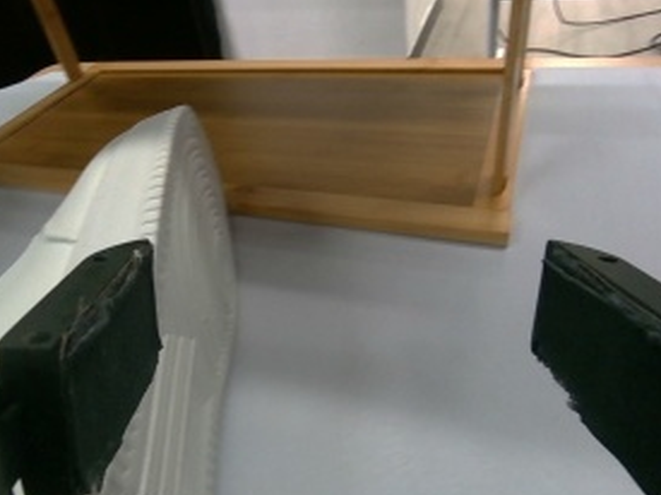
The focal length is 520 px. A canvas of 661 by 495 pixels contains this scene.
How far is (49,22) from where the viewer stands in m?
0.519

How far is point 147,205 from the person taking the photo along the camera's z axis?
0.584 feet

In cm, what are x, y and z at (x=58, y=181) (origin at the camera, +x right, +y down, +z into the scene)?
(-20.8, -5.1, 38.6)

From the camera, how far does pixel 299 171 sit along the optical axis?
1.180 ft

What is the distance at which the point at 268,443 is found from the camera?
0.217 metres

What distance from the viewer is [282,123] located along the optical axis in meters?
0.416

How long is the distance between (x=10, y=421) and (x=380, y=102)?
39.5cm

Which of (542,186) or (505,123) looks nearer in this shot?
(505,123)

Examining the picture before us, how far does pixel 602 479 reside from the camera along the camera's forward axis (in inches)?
7.62

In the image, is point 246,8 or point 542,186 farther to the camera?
point 246,8

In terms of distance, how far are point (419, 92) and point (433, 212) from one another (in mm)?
163

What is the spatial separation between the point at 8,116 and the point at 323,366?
461mm

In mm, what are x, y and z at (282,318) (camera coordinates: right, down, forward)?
(-25, 36, 267)

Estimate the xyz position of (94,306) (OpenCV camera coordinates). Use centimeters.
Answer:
(-3.3, 0.8, 7.1)

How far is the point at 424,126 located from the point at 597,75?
5.89 inches

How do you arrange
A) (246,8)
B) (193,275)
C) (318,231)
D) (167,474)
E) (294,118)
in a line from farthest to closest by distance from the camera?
(246,8)
(294,118)
(318,231)
(193,275)
(167,474)

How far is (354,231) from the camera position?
31.1 centimetres

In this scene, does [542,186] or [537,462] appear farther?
[542,186]

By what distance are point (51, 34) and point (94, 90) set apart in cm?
7.5

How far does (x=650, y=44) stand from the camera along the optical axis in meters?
1.912

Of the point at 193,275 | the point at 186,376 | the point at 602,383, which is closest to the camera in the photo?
the point at 602,383

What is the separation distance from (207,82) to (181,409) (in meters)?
0.394

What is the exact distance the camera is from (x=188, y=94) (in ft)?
1.585
